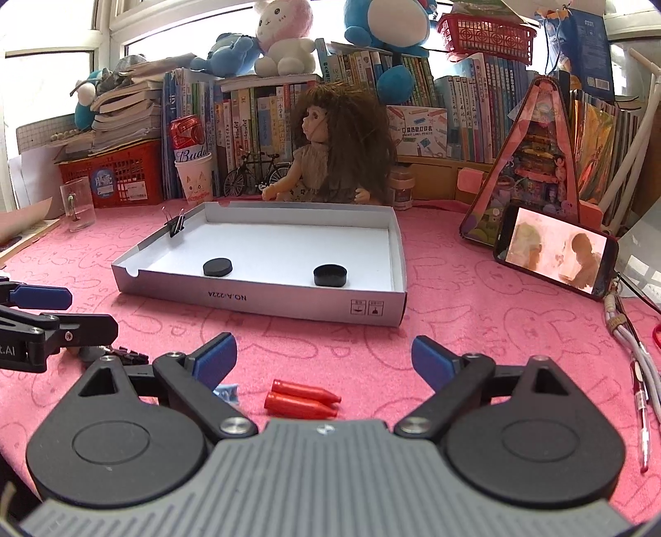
(1) Please tell me the depth of the surface at 231,50 as seen from the camera. Measure in centimetres. Round it. Tell me briefly.
Solution: Roughly 53cm.
(2) Range to the surface at 417,215? Measure in centimetres. Round it. Tell me briefly.
Solution: Estimated at 51cm.
(3) Which of the surface at 248,321 or the surface at 308,141 is the shorter distance from the camera? Tell me briefly.
Solution: Going with the surface at 248,321.
(4) Need the camera-distance difference: the surface at 236,157 minus the surface at 548,109. Measure in centimetres. Round it. Answer in a sentence.
Solution: It's 34cm farther away.
(5) What's the distance to the surface at 319,137 from the camera position? Measure in centimetres. Round it. Answer in a sentence.
Solution: I'd estimate 47cm.
(6) Compute the norm of the vector from the surface at 417,215 to the surface at 548,109. Measure in centimetres. Round it. Tell me briefly.
Solution: ~29cm
